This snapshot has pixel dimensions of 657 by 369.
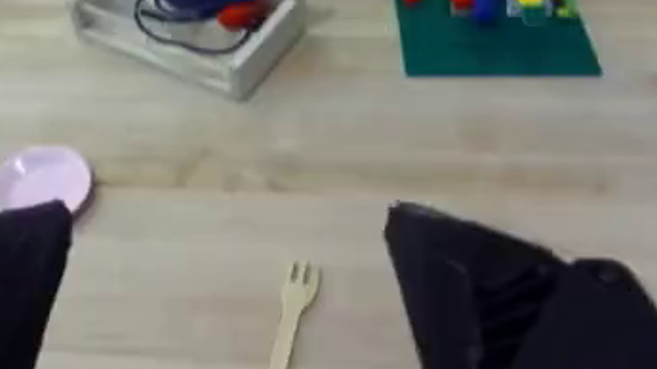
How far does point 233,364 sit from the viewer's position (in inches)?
17.32

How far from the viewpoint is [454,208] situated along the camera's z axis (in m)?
0.524

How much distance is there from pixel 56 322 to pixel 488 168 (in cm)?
33.4

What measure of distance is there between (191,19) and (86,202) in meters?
0.181

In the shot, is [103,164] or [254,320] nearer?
[254,320]

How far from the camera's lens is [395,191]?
0.530 meters

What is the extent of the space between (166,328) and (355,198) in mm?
168

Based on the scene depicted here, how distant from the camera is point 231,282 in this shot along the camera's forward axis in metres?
0.475

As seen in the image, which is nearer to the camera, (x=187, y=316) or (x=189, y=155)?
(x=187, y=316)

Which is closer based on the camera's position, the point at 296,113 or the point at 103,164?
the point at 103,164

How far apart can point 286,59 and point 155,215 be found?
196 mm

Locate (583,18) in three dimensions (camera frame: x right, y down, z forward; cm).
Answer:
(22.6, -15.1, 66.4)

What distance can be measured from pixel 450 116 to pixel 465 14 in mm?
128

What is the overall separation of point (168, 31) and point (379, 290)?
0.952 feet

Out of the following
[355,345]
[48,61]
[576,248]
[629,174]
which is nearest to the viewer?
[355,345]

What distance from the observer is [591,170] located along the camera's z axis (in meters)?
0.553

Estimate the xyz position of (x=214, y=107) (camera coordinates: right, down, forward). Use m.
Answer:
(-0.096, -0.065, 0.575)

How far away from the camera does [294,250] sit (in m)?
0.494

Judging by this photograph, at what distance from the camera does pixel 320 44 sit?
2.062 feet

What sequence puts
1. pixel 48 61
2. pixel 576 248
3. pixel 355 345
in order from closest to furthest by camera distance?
pixel 355 345
pixel 576 248
pixel 48 61

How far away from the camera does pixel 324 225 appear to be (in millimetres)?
508

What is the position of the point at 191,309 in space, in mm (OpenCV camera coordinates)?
(-92, 84, 461)

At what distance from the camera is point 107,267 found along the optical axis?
47.6cm
